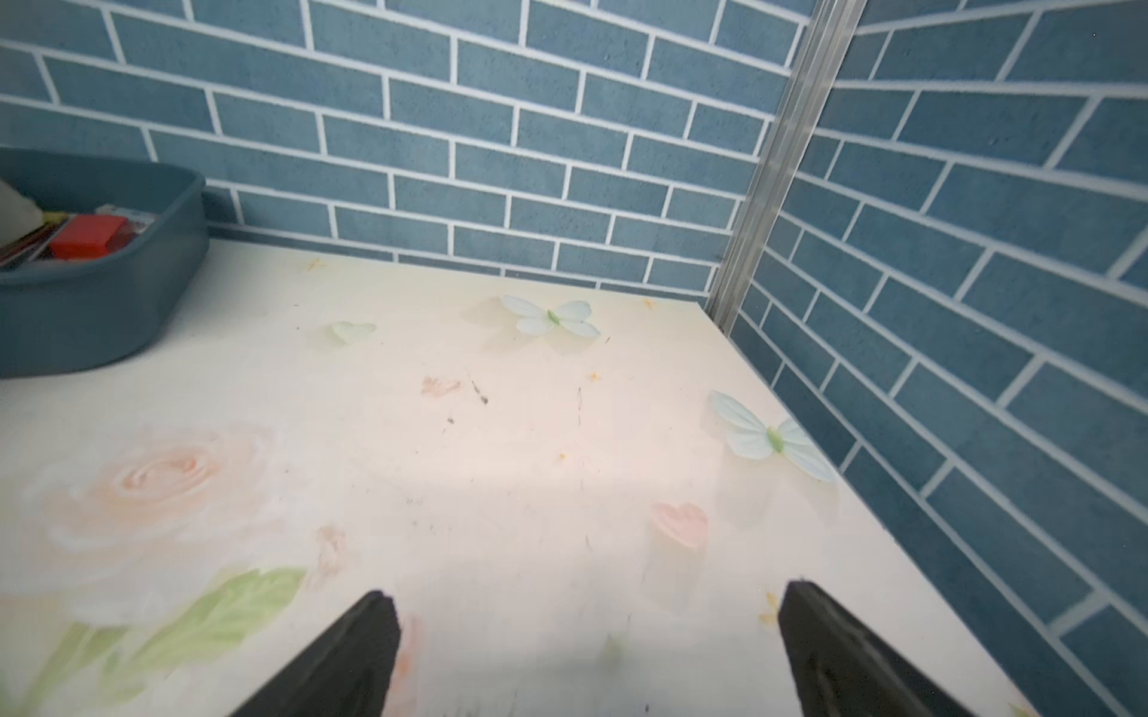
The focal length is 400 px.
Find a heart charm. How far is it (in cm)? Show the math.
Position in the image: (683, 524)
Opposite edges: (654, 525), (707, 527)
Size in pixels = √((707 - 654)² + (527 - 525)²) = 53 px
Physical size ≈ 3.4 cm
Distance = focal length × physical size / size in pixels = 400 × 3.4 / 53 = 25.7 cm
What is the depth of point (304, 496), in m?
0.212
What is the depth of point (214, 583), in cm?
17.2
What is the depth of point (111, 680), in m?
0.142
